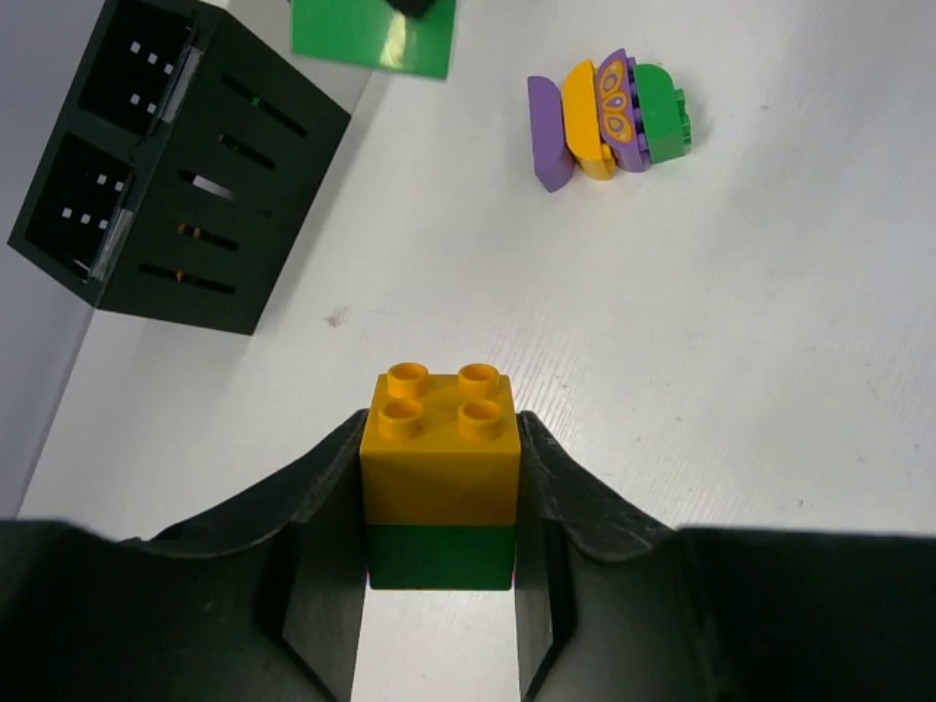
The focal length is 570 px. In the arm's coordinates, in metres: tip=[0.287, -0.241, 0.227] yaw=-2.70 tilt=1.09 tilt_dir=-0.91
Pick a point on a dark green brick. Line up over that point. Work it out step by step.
Dark green brick: pixel (439, 556)
Where the gripper would land: (589, 440)
Gap right in the image ≈ 0.010 m (measured parallel to the ground, though from here the point appears left of the landing spot)
Gap up in the image ≈ -0.029 m
Image right, in the arm's axes = (cos(yaw), sin(yaw)) = (cos(-2.70), sin(-2.70)) = (-0.904, -0.427)
Image up, in the arm's axes = (-sin(yaw), cos(yaw)) = (0.427, -0.904)
Move = gap right * image right + gap up * image up = 0.010 * (-0.904, -0.427) + (-0.029) * (0.427, -0.904) = (-0.021, 0.022) m
Goal = tip + move = (0.287, -0.241) + (-0.021, 0.022) = (0.266, -0.219) m
Length of the move = sqrt((-0.021)^2 + 0.022^2) = 0.030 m
Already lined up (within 0.02 m)? 0.030 >= 0.02, so no
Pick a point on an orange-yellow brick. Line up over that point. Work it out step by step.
Orange-yellow brick: pixel (442, 424)
Where the gripper would land: (589, 440)
Gap right in the image ≈ 0.015 m (measured parallel to the ground, though from here the point appears left of the landing spot)
Gap up in the image ≈ -0.001 m
Image right, in the arm's axes = (cos(yaw), sin(yaw)) = (cos(-2.70), sin(-2.70)) = (-0.904, -0.427)
Image up, in the arm's axes = (-sin(yaw), cos(yaw)) = (0.427, -0.904)
Move = gap right * image right + gap up * image up = 0.015 * (-0.904, -0.427) + (-0.001) * (0.427, -0.904) = (-0.014, -0.006) m
Goal = tip + move = (0.287, -0.241) + (-0.014, -0.006) = (0.273, -0.247) m
Length of the move = sqrt((-0.014)^2 + (-0.006)^2) = 0.015 m
Already lined up (within 0.02 m)? 0.015 < 0.02, so yes
